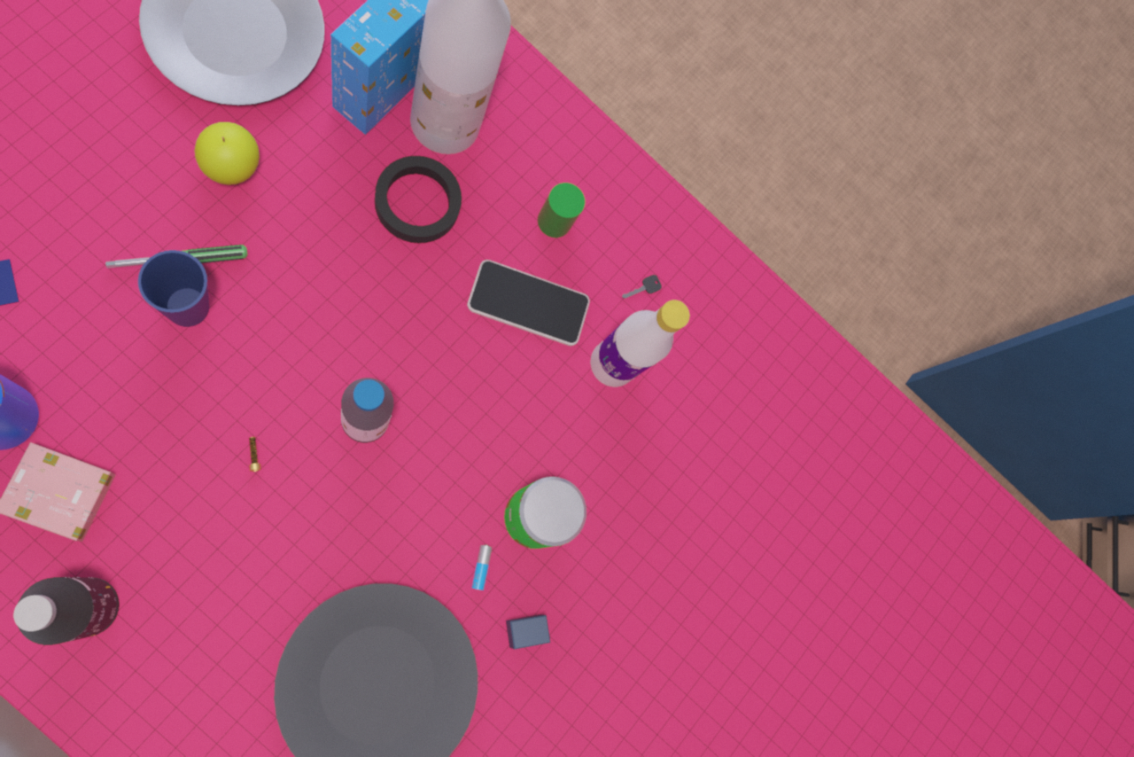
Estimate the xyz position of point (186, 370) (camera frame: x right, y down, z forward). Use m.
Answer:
(-0.428, -0.008, 1.071)

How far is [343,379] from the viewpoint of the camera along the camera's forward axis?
3.638ft

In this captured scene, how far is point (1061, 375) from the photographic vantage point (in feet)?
5.676

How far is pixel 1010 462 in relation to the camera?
2.049 metres

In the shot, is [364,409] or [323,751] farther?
[323,751]

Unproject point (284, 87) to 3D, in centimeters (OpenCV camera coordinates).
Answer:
(-34.0, -35.0, 114.5)

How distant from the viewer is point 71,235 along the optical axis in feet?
3.519

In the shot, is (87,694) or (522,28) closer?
(87,694)

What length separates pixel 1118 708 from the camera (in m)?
1.251

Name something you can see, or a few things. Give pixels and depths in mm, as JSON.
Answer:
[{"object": "cylinder", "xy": [561, 210], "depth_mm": 1137}, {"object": "cup", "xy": [175, 286], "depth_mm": 1072}]

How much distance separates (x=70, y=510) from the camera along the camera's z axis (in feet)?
3.253

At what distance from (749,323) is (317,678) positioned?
0.677 metres

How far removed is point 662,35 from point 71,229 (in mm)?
1453

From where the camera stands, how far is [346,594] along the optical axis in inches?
41.05

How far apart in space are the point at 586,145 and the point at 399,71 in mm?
262

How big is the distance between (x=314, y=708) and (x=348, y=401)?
0.338 meters

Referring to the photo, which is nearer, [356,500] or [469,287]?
[356,500]

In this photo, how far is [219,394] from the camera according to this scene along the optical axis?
1.074 meters
